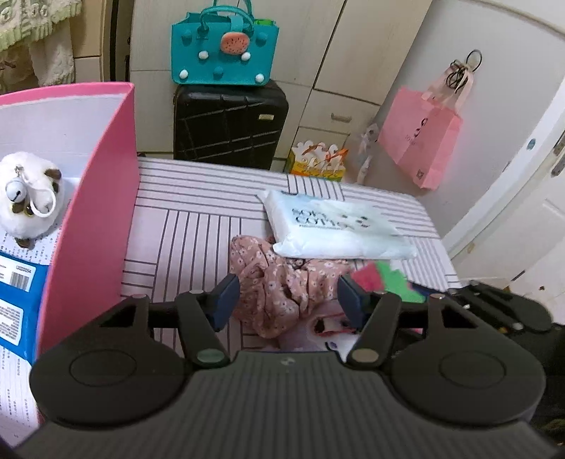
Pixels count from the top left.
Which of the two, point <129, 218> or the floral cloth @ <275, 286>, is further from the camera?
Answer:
point <129, 218>
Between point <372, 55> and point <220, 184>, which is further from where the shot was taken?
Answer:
point <372, 55>
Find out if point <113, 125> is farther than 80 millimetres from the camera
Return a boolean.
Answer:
True
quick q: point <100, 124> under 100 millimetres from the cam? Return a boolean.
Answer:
False
